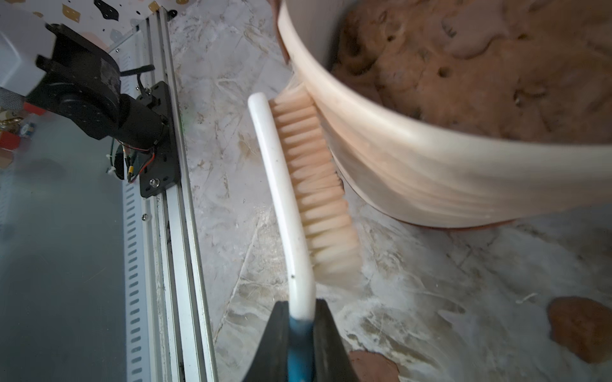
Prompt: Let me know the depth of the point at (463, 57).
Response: around 0.128 metres

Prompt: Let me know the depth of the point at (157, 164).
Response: around 0.341 metres

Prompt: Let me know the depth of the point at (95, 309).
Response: around 0.319 metres

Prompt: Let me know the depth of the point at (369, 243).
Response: around 0.224 metres

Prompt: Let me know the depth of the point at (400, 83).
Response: around 0.139 metres

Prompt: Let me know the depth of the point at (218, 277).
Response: around 0.269 metres

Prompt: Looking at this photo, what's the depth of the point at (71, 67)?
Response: around 0.235 metres

